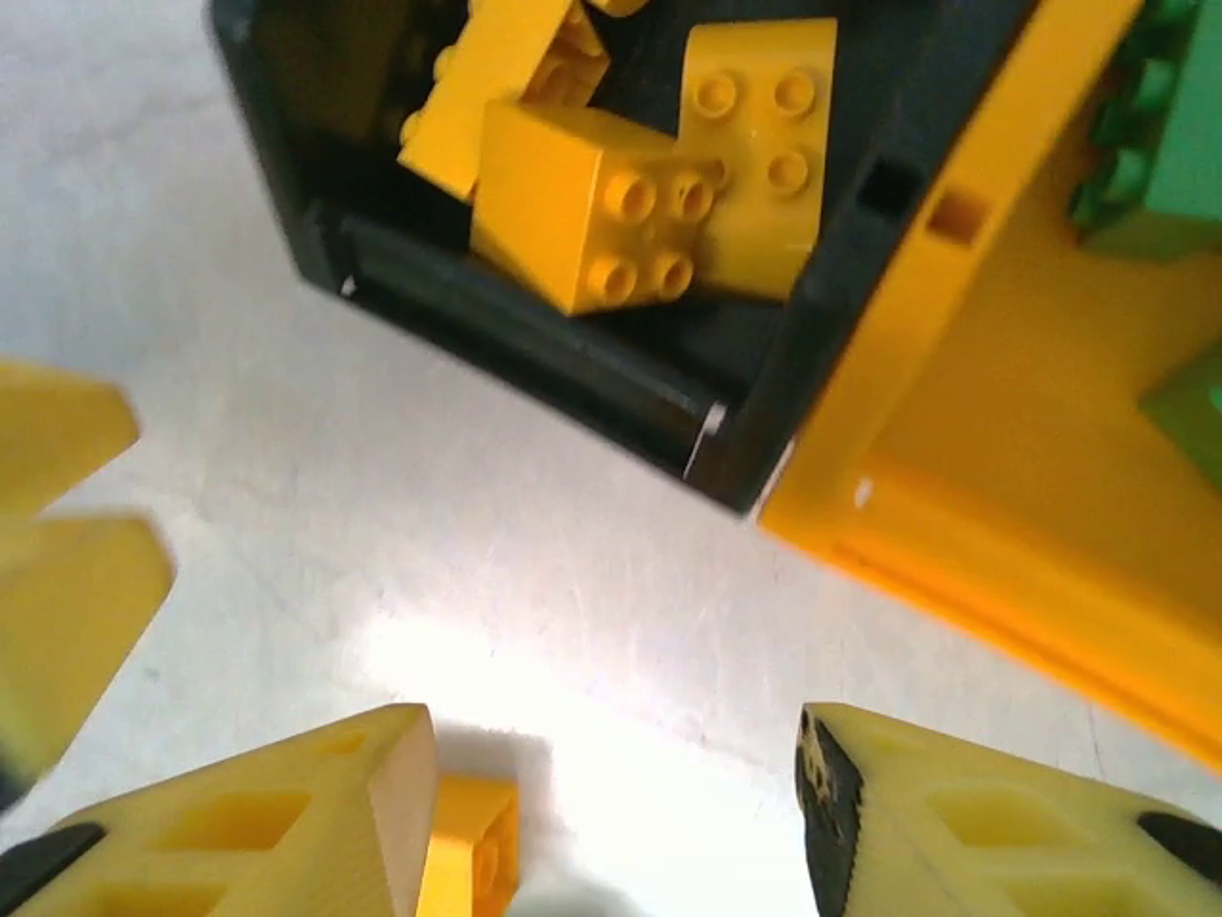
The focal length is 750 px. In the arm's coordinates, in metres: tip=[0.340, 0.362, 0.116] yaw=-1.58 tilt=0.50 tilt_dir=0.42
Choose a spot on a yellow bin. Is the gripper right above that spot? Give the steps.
Yellow bin: at (982, 472)
Where the gripper would land: (699, 596)
Gap right in the picture ≈ 0.065 m
Gap up in the picture ≈ 0.031 m
Picture right, in the arm's axes = (cos(yaw), sin(yaw)) = (cos(-1.58), sin(-1.58)) = (-0.009, -1.000)
Picture up, in the arm's axes = (-sin(yaw), cos(yaw)) = (1.000, -0.009)
Move = gap right · picture right + gap up · picture up = 0.065 · (-0.009, -1.000) + 0.031 · (1.000, -0.009) = (0.030, -0.065) m
Target = tip + move = (0.340, 0.362) + (0.030, -0.065) = (0.370, 0.297) m
Distance to move = √(0.030² + (-0.065)²) = 0.072 m
Lined up (within 0.02 m)? 0.072 ≥ 0.02, so no
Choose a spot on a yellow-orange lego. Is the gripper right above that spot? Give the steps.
Yellow-orange lego: at (757, 77)
Where the gripper would land: (699, 596)
Gap right in the picture ≈ 0.016 m
Gap up in the picture ≈ 0.115 m
Picture right, in the arm's axes = (cos(yaw), sin(yaw)) = (cos(-1.58), sin(-1.58)) = (-0.009, -1.000)
Picture up, in the arm's axes = (-sin(yaw), cos(yaw)) = (1.000, -0.009)
Move = gap right · picture right + gap up · picture up = 0.016 · (-0.009, -1.000) + 0.115 · (1.000, -0.009) = (0.115, -0.017) m
Target = tip + move = (0.340, 0.362) + (0.115, -0.017) = (0.455, 0.345) m
Distance to move = √(0.115² + (-0.017)²) = 0.116 m
Lined up (within 0.02 m)? 0.116 ≥ 0.02, so no
